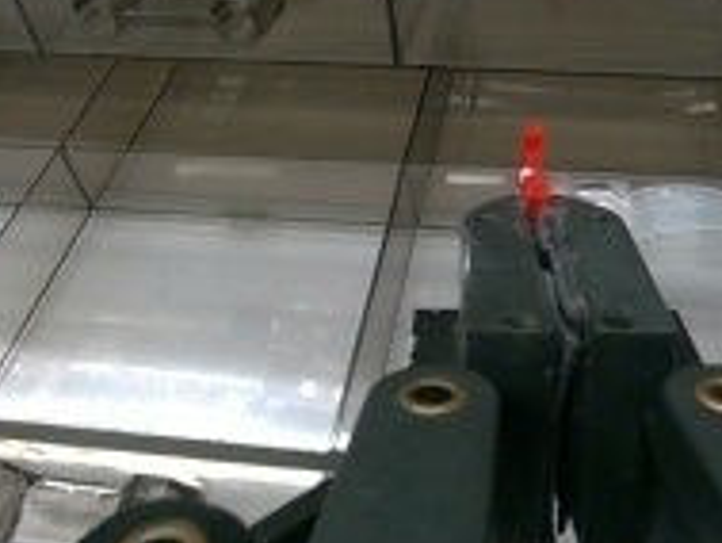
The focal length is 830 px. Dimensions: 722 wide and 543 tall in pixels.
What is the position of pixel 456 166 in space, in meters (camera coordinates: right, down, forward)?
(0.022, -0.023, 0.183)

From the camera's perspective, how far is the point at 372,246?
0.561ft

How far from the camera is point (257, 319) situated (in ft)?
0.537

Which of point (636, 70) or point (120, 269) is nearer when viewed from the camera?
point (636, 70)

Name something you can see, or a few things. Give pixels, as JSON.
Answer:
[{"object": "small red pin", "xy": [536, 170]}]

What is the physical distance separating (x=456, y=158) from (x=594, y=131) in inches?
1.28

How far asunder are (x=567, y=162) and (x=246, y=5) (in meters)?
0.078

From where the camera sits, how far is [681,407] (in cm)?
6.7

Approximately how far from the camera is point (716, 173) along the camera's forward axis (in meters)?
0.168

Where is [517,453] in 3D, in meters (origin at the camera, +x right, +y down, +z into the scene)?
(0.015, 0.017, 0.078)

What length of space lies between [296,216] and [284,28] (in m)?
0.046

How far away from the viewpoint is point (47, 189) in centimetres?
19.9

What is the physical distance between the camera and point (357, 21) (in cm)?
14.3

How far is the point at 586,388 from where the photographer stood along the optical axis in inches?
2.93

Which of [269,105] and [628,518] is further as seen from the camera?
[269,105]

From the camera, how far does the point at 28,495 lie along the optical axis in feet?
0.416

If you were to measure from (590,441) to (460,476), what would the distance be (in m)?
0.020

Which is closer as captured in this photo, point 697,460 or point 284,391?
point 697,460
